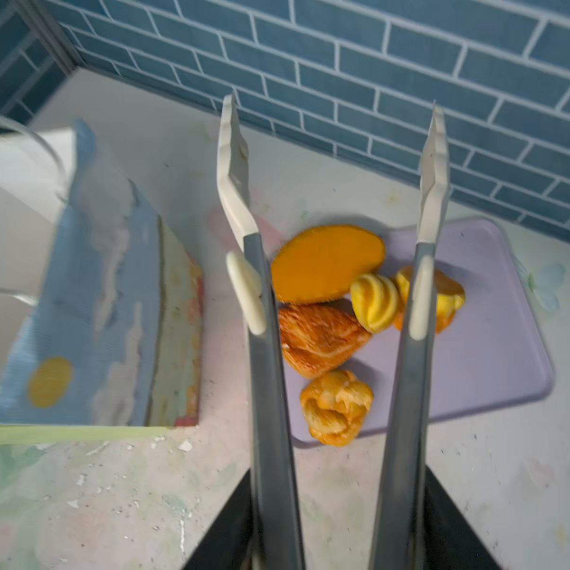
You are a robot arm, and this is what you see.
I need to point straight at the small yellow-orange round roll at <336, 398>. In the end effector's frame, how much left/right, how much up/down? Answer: 0.8 centimetres right, 19.7 centimetres down
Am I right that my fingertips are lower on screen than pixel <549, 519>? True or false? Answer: False
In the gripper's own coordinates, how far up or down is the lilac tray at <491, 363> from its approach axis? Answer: 19.7 centimetres down
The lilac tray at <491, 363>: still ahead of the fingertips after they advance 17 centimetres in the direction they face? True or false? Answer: True
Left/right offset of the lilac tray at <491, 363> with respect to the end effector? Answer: 23.0 centimetres right
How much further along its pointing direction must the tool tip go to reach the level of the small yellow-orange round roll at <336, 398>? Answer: 24.3 centimetres
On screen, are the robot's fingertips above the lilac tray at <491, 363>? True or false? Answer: False
